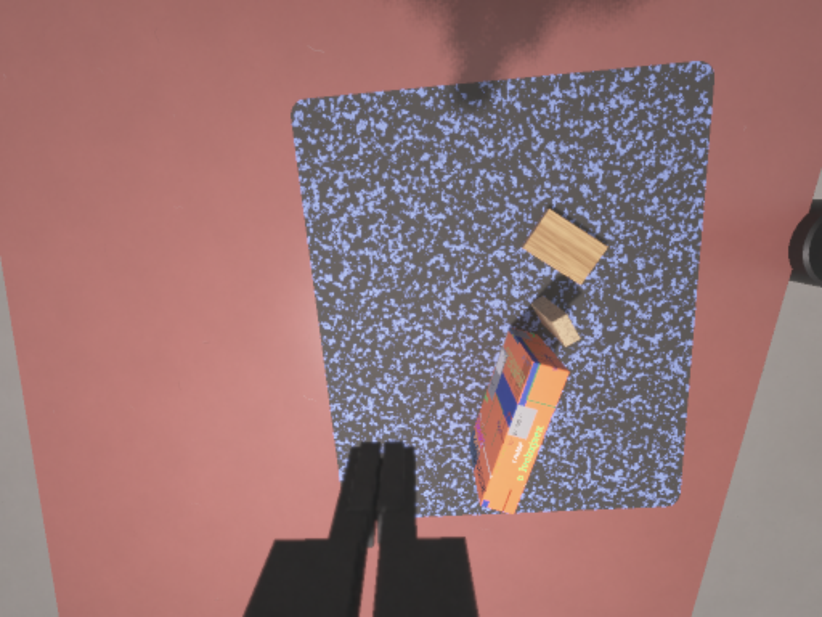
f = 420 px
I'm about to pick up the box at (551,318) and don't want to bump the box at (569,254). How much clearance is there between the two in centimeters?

3.0

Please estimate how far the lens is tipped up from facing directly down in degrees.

14

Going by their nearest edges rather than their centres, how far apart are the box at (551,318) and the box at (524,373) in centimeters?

1.3

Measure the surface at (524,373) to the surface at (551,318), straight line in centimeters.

5.7

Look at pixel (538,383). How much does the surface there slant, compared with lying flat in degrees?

0

